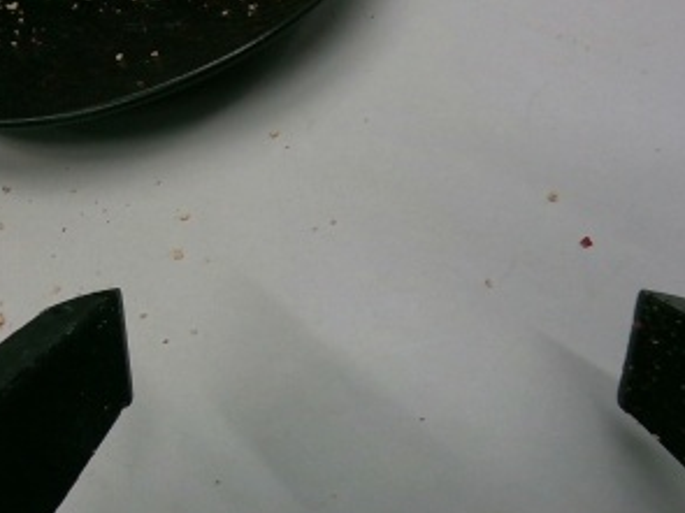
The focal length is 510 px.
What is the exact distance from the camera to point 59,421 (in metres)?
0.07

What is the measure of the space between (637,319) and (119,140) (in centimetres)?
16.0

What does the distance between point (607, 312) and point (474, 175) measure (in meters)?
0.05

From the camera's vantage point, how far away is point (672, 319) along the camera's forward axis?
0.08 meters

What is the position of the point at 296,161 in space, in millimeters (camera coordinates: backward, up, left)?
(-154, 29, 14)

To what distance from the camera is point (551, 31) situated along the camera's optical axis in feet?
0.56

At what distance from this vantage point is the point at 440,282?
12.5 cm

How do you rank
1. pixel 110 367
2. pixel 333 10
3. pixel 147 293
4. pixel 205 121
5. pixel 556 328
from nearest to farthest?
pixel 110 367 < pixel 556 328 < pixel 147 293 < pixel 205 121 < pixel 333 10

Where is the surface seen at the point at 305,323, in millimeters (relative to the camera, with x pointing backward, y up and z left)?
(-124, -17, 9)

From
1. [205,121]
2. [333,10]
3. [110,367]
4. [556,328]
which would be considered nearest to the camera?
[110,367]

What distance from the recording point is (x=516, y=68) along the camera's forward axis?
16.2 centimetres

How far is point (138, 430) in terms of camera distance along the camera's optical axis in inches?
4.51

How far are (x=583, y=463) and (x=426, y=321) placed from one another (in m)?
0.04

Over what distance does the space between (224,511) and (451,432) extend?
0.05 meters

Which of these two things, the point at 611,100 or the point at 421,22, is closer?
the point at 611,100

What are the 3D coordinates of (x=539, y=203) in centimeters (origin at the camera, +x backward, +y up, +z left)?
(-13.4, 1.4, -5.2)

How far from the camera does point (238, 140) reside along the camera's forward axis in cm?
16.3

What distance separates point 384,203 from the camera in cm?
14.1

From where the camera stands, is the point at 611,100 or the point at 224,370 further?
the point at 611,100

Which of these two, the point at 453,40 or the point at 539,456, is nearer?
the point at 539,456

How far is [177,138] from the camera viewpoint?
0.17 meters

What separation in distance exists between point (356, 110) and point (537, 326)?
0.288 feet

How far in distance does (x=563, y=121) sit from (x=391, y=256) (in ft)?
0.22
